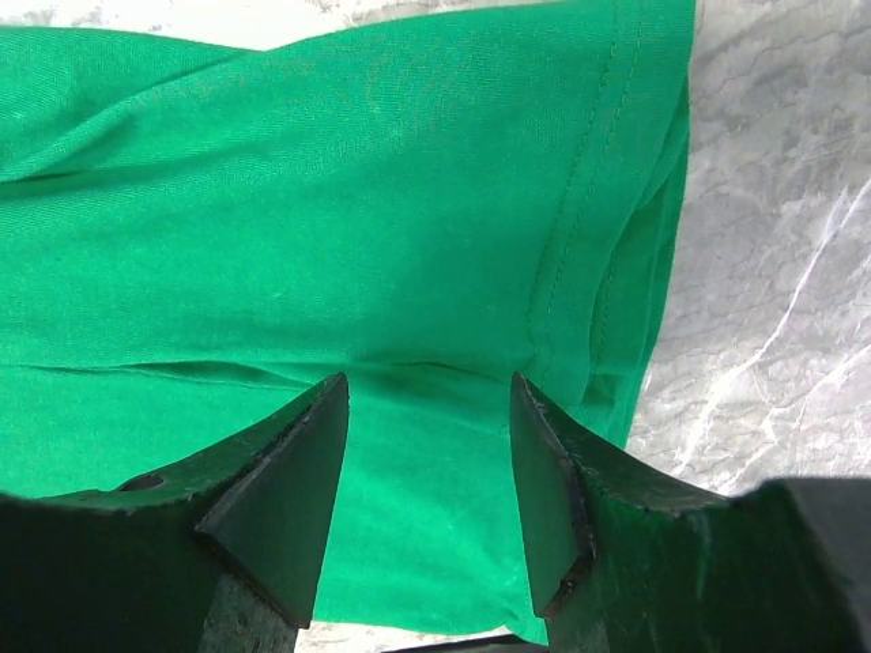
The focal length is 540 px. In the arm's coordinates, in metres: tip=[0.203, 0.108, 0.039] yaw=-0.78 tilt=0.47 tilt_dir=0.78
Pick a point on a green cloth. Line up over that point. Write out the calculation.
Green cloth: pixel (428, 207)
Spot straight below the gripper: (431, 344)
Gap right in the image ≈ 0.000 m
Gap up in the image ≈ 0.045 m
Image right, in the arm's axes = (cos(yaw), sin(yaw)) = (cos(-0.78), sin(-0.78)) = (0.711, -0.703)
Image up, in the arm's axes = (-sin(yaw), cos(yaw)) = (0.703, 0.711)
Move = gap right × image right + gap up × image up = 0.000 × (0.711, -0.703) + 0.045 × (0.703, 0.711) = (0.032, 0.032) m
Goal = tip + move = (0.203, 0.108) + (0.032, 0.032) = (0.235, 0.140) m
Distance to move = √(0.032² + 0.032²) = 0.045 m
Lined up already (within 0.02 m)? 0.045 ≥ 0.02, so no
